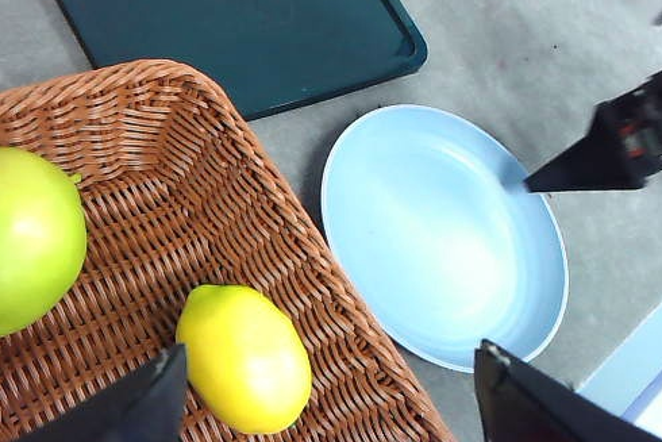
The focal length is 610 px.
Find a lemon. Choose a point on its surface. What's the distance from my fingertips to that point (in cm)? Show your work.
Where the fingertips would meet: at (332, 362), depth ≈ 13.3 cm
Lemon: at (249, 366), depth ≈ 27.7 cm
Ahead = object depth − fingertip depth = 27.7 − 13.3 = 14.4 cm
Right of the fingertips ≈ -3.8 cm
Down from the fingertips ≈ 3.1 cm
Total distance = √(ahead² + right² + down²) = √(14.4² + (-3.8)² + 3.1²) = 15.2 cm
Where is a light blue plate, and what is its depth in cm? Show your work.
Location: (453, 254)
Opposite edges: (364, 115), (527, 359)
Size in pixels = √((527 − 364)² + (359 − 115)²) = 293 px
Physical size ≈ 20.3 cm
Depth = focal length × physical size ÷ size in pixels = 610 × 20.3 ÷ 293 = 42.3 cm
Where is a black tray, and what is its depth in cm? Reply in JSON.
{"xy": [276, 4], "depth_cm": 47.0}
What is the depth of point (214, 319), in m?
0.283
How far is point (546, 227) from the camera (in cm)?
48.0
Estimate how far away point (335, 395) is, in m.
0.328
